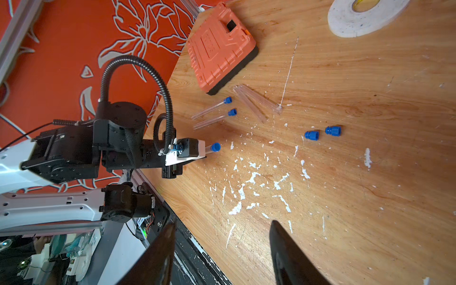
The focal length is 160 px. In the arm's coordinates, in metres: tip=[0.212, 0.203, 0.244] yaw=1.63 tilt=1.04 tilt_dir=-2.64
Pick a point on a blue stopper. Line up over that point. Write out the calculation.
Blue stopper: pixel (312, 135)
Spot straight below the gripper: (305, 223)
Gap right in the image ≈ 0.040 m
Gap up in the image ≈ 0.135 m
Image right, in the arm's axes = (cos(yaw), sin(yaw)) = (cos(1.63), sin(1.63)) = (-0.059, 0.998)
Image up, in the arm's axes = (-sin(yaw), cos(yaw)) = (-0.998, -0.059)
Move = gap right · image right + gap up · image up = 0.040 · (-0.059, 0.998) + 0.135 · (-0.998, -0.059) = (-0.137, 0.032) m
Target = tip + move = (0.212, 0.203) + (-0.137, 0.032) = (0.075, 0.235) m
Distance to move = √((-0.137)² + 0.032²) = 0.141 m
Lined up before the move (within 0.02 m)? 0.141 ≥ 0.02, so no
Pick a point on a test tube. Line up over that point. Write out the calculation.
Test tube: pixel (227, 100)
Spot straight below the gripper: (305, 223)
Gap right in the image ≈ -0.144 m
Gap up in the image ≈ 0.286 m
Image right, in the arm's axes = (cos(yaw), sin(yaw)) = (cos(1.63), sin(1.63)) = (-0.059, 0.998)
Image up, in the arm's axes = (-sin(yaw), cos(yaw)) = (-0.998, -0.059)
Move = gap right · image right + gap up · image up = -0.144 · (-0.059, 0.998) + 0.286 · (-0.998, -0.059) = (-0.277, -0.161) m
Target = tip + move = (0.212, 0.203) + (-0.277, -0.161) = (-0.065, 0.042) m
Distance to move = √((-0.277)² + (-0.161)²) = 0.320 m
Lined up before the move (within 0.02 m)? 0.320 ≥ 0.02, so no
